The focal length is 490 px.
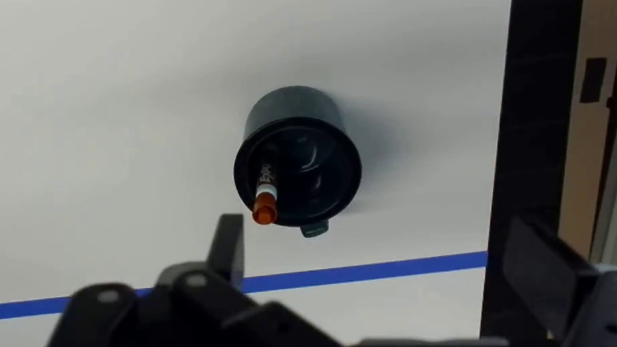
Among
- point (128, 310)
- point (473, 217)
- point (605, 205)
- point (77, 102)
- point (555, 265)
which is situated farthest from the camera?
point (605, 205)

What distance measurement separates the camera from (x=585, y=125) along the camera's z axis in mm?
1429

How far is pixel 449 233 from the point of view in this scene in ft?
1.799

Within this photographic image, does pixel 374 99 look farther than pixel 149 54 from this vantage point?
Yes

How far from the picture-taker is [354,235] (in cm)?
54.3

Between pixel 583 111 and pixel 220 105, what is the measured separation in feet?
4.167

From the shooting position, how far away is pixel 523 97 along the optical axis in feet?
4.536

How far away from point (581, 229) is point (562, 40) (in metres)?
0.630

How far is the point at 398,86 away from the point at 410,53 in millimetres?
32

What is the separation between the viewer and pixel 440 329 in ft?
2.024

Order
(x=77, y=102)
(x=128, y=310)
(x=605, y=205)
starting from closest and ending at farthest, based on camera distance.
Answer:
(x=128, y=310) < (x=77, y=102) < (x=605, y=205)

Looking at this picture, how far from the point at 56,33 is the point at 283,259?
0.322m

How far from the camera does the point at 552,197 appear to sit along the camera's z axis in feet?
5.051

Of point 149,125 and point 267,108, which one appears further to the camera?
point 149,125

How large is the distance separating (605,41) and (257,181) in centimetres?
126.5

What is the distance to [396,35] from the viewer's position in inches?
17.39

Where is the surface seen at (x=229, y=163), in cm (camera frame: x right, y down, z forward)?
(-8.1, -1.0, 49.2)

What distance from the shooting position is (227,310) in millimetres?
102

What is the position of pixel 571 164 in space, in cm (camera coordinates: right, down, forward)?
(77.0, -2.6, 148.5)

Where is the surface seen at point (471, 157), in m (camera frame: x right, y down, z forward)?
(0.163, -0.016, 0.504)

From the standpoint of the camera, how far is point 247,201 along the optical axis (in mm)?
409

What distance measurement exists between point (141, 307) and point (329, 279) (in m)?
0.473

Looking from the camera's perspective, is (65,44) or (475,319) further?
(475,319)
